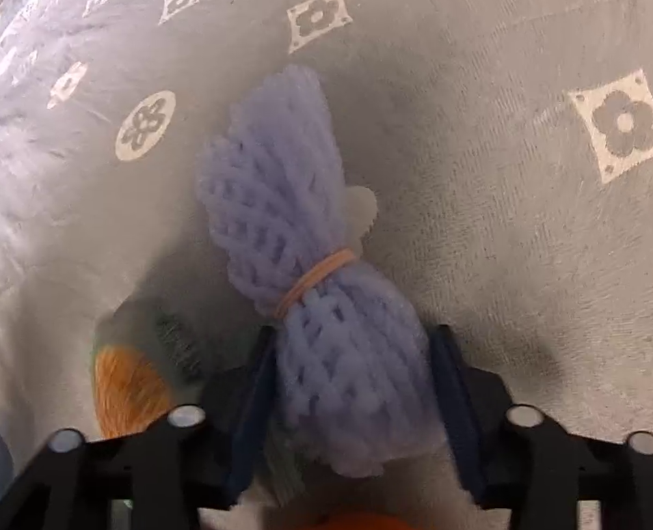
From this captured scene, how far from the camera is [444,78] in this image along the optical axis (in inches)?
5.53

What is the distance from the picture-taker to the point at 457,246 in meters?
0.127

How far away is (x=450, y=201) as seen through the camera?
5.15 inches

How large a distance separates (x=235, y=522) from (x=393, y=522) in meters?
0.063

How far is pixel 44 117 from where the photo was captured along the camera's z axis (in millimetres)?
273

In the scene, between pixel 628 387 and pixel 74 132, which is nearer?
pixel 628 387

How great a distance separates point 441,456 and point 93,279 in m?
0.178

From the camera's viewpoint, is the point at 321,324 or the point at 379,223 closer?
the point at 321,324

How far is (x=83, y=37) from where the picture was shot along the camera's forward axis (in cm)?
28.9

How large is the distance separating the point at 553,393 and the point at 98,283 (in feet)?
0.653

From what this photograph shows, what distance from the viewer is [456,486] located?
10.8 cm

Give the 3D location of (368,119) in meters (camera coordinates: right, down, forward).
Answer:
(0.016, -0.055, 0.151)

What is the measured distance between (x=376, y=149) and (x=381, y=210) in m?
0.024

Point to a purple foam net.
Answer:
(309, 258)

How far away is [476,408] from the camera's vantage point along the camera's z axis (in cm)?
8.1

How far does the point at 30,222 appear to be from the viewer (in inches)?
9.29

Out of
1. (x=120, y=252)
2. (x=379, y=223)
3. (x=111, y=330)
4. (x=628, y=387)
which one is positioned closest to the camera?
(x=628, y=387)

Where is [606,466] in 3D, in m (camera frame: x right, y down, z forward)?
(0.054, 0.041, 0.062)
